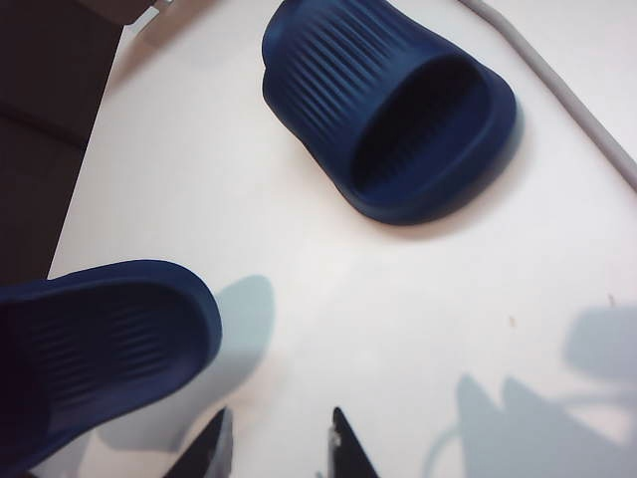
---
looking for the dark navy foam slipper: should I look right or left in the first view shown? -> Left
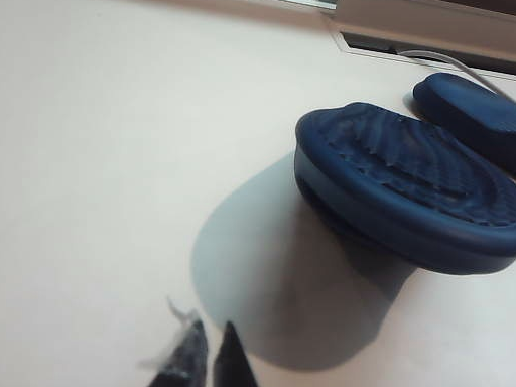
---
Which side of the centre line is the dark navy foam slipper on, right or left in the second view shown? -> Right
